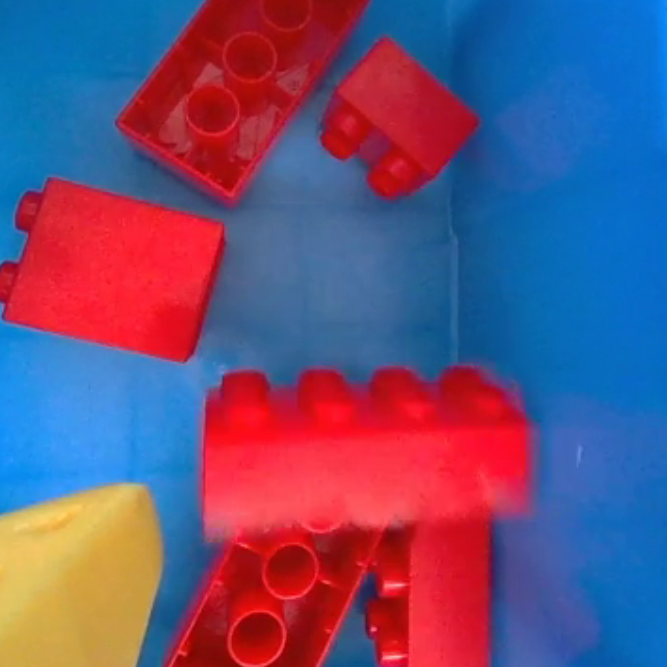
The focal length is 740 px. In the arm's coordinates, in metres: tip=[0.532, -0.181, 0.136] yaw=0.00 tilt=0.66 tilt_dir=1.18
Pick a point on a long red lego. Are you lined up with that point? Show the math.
Long red lego: pixel (366, 445)
Going straight down, the gripper lands at: (358, 469)
Offset right in the image: about 0.001 m
Offset up in the image: about 0.004 m
Image right, in the arm's axes = (cos(yaw), sin(yaw)) = (cos(0.00), sin(0.00)) = (1.000, 0.000)
Image up, in the arm's axes = (-sin(yaw), cos(yaw)) = (0.000, 1.000)
Move = offset right * image right + offset up * image up = 0.001 * (1.000, 0.000) + 0.004 * (0.000, 1.000) = (0.001, 0.004) m
Goal = tip + move = (0.532, -0.181) + (0.001, 0.004) = (0.533, -0.177) m
Distance to move = sqrt(0.001^2 + 0.004^2) = 0.004 m
Lined up (within 0.02 m)? 0.004 < 0.02, so yes
